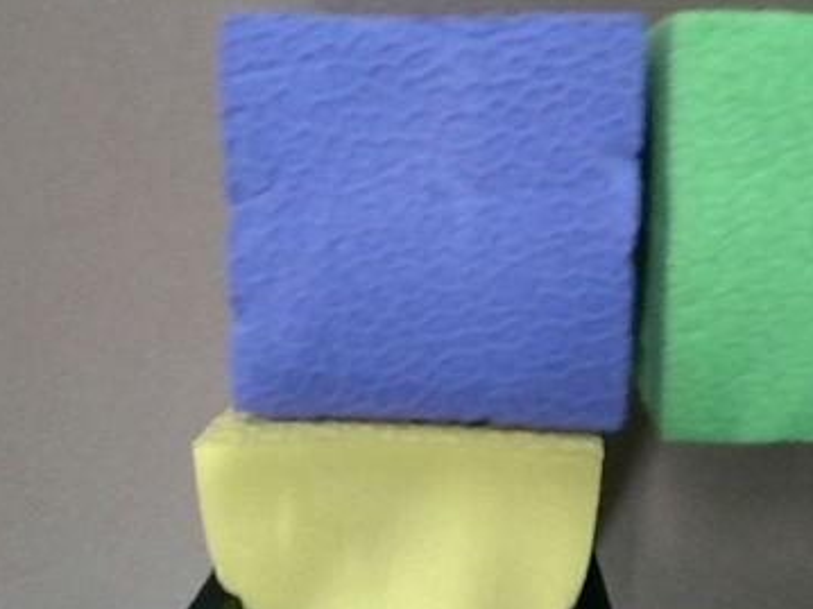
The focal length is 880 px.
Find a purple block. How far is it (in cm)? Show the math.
Pixel: (438, 170)
Opposite edges: (232, 221), (637, 221)
Size in pixels = 637 − 232 = 405 px
Physical size ≈ 5.6 cm
Depth = focal length × physical size / size in pixels = 880 × 5.6 / 405 = 12.2 cm
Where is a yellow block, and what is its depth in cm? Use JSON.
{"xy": [401, 562], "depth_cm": 12.7}
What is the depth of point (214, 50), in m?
0.178
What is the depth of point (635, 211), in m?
0.117
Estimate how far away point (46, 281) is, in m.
0.191
